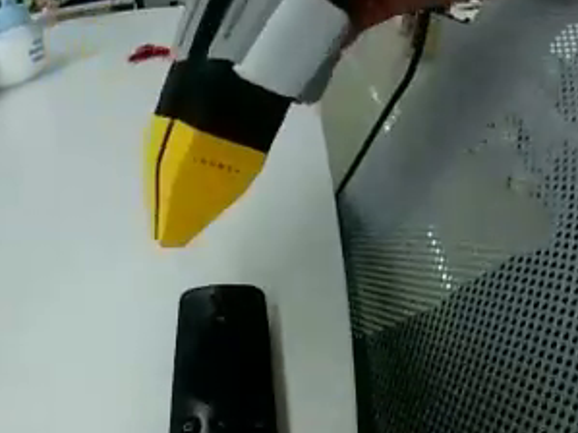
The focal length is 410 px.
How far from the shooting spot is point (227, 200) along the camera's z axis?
12.9cm

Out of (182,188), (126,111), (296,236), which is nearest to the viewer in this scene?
(182,188)

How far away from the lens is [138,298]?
18.1cm

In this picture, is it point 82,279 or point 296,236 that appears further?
point 296,236

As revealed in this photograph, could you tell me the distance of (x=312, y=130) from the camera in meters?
0.356

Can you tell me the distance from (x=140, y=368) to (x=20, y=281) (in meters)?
0.095

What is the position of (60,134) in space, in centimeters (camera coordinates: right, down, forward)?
(-20.5, -9.0, 33.8)

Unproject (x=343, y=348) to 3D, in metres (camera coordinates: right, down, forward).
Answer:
(0.024, 0.056, 0.168)

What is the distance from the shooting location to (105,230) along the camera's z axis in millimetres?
221

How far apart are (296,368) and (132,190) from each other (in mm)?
167

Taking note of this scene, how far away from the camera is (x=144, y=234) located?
0.220m

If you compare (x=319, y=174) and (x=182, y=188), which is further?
(x=319, y=174)

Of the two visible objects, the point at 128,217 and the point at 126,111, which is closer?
the point at 128,217

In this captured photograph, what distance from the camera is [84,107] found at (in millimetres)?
395

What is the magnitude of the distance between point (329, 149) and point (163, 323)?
0.208 m

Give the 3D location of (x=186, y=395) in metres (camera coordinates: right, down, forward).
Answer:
(-0.033, 0.057, 0.120)

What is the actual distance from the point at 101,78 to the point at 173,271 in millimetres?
408

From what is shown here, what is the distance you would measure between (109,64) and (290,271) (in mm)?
511

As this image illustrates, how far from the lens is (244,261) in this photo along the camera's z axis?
20.7 cm

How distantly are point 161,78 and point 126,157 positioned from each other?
225 mm

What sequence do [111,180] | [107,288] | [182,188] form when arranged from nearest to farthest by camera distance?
[182,188] → [107,288] → [111,180]

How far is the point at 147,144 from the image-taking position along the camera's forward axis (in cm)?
14.5

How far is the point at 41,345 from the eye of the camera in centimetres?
15.2
